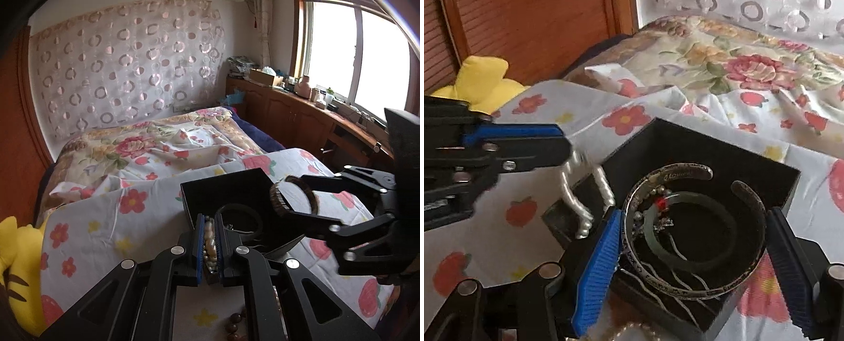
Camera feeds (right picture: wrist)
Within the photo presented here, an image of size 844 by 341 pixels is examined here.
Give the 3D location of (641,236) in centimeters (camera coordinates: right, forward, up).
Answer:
(0.4, 21.6, -4.8)

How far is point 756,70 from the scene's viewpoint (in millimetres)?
917

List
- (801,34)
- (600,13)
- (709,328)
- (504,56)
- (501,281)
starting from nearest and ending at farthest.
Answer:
(709,328) < (501,281) < (504,56) < (600,13) < (801,34)

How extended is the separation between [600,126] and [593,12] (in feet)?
3.219

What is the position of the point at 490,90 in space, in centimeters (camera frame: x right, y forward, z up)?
(-35.7, 64.8, 17.9)

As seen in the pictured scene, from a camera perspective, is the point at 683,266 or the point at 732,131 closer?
the point at 683,266

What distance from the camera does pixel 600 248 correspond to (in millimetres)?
97

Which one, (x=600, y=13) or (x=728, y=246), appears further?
(x=600, y=13)

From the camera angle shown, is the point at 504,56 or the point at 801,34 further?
the point at 801,34

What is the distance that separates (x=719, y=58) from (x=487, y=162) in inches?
40.07

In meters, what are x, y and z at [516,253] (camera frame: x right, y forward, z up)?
(-0.105, 0.242, -0.074)

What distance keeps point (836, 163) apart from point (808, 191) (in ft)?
0.170

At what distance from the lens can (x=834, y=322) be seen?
53 mm

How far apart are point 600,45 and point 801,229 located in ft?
3.804

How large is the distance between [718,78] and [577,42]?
23.48 inches

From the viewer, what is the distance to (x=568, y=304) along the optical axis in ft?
0.244

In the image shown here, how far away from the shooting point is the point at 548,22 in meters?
0.955

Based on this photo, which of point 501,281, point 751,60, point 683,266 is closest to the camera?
point 683,266

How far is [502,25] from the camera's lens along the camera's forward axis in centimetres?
80.7

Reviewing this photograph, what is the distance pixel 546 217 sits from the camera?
191 mm

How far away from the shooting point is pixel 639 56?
101.1 centimetres

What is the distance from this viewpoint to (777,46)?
1.033 metres

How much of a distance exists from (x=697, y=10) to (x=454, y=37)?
171.4 centimetres
